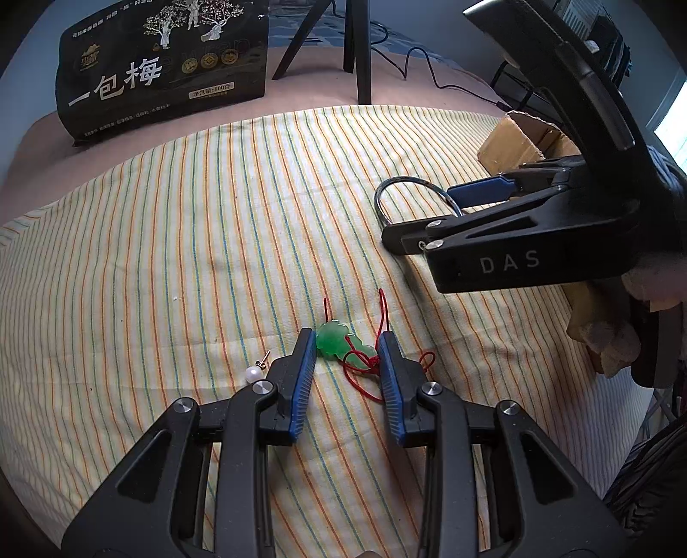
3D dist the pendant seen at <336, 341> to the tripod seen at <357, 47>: 11.2 inches.
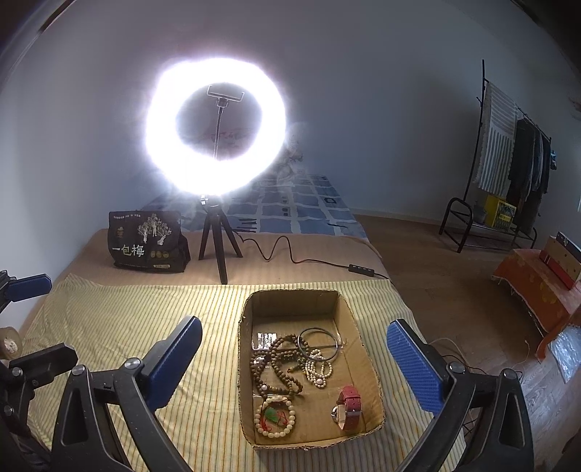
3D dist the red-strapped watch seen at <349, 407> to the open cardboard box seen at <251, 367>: 6.2 inches.
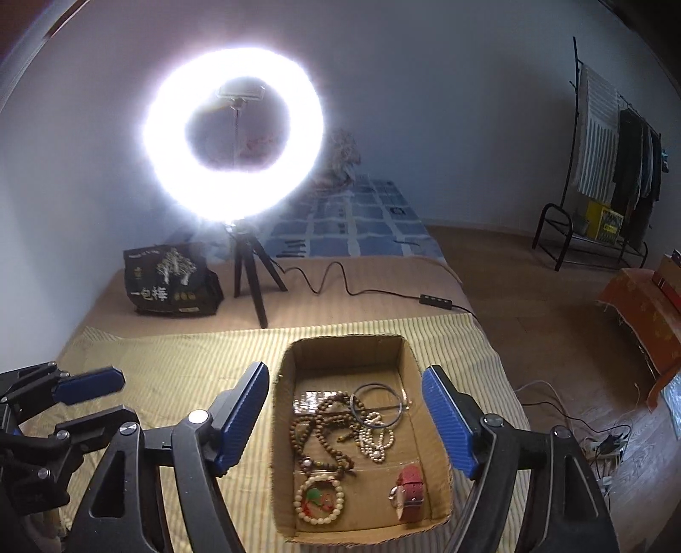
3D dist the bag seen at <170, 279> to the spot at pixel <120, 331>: 7.4 inches.
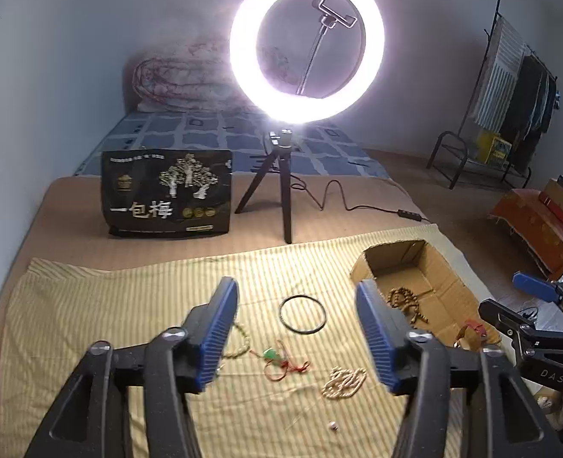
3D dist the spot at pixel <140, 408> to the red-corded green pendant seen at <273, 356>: 7.3 inches.
